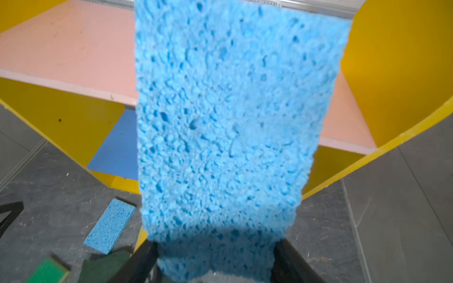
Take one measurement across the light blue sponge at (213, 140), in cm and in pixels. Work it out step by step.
True size ~ 7.1 cm
Opposite edges: (137, 140), (318, 140)
Size in pixels = 318 - 137 = 181 px
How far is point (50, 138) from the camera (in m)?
0.30
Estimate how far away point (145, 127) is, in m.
0.06
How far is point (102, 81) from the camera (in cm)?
18.6
